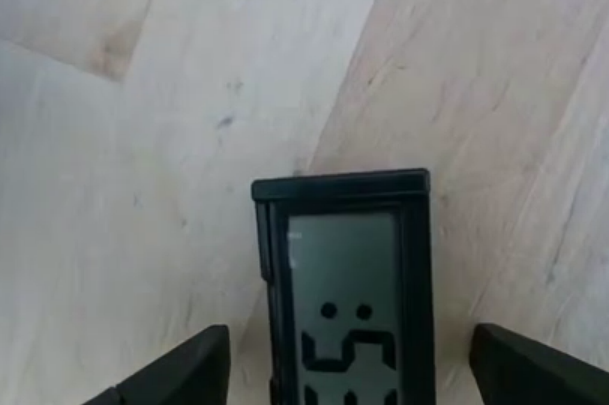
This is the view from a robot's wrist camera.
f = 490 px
1. What lateral offset separates the small black digital clock @ (347, 341) from the gripper's fingertips?
0.1 cm left.
